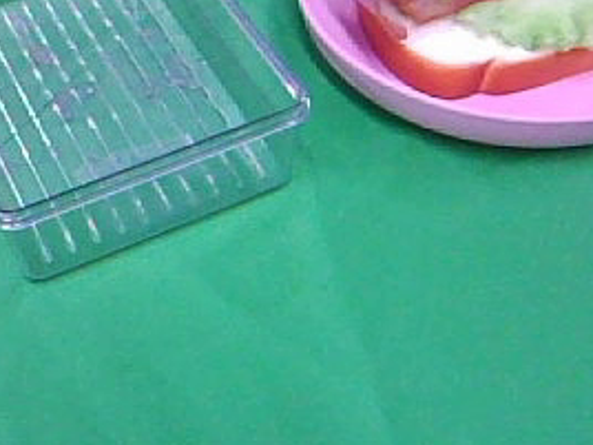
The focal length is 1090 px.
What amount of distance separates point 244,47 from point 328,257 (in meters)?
0.098

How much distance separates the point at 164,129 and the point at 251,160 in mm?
60

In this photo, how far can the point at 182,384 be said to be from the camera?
1.335 feet

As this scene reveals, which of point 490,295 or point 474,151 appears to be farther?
point 474,151

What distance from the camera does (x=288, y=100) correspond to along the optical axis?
1.446ft

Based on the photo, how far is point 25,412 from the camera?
1.305ft

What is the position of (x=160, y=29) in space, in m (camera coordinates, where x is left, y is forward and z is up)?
(0.067, 0.530, 0.095)

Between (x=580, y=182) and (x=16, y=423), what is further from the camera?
(x=580, y=182)

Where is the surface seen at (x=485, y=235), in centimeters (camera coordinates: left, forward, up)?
(-7.7, 45.4, -0.5)

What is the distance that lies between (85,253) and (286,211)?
0.086m

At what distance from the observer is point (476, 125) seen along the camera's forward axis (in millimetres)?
465

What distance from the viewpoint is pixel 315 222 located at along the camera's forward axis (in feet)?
1.497

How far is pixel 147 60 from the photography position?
1.695 ft

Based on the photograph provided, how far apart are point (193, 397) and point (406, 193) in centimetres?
13.1

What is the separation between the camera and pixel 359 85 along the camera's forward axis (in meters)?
0.488

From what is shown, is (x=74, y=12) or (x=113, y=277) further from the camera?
(x=74, y=12)

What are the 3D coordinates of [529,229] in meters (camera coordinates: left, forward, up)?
(-0.095, 0.457, -0.003)

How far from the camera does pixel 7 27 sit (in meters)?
0.531

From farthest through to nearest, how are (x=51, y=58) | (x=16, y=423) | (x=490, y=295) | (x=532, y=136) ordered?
(x=51, y=58) > (x=532, y=136) > (x=490, y=295) > (x=16, y=423)

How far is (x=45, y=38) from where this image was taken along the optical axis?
1.723 feet

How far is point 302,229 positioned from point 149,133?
8.7cm

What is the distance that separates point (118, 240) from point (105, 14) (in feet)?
0.490

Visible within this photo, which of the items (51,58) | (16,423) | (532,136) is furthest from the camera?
(51,58)
